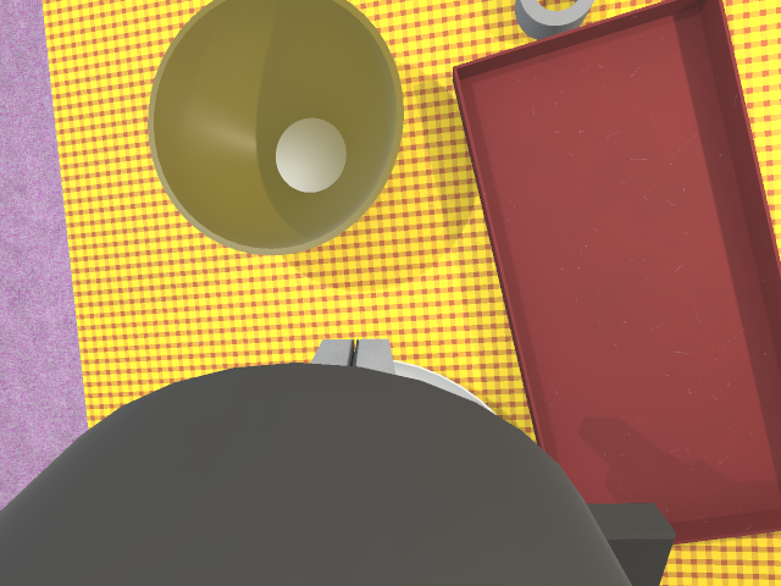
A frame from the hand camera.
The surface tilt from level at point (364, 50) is 63°.
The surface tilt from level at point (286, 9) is 64°.
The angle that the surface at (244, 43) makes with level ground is 59°.
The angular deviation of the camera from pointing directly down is 8°.
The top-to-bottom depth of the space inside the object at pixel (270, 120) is 7.3 cm.
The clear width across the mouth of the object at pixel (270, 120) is 15.4 cm.
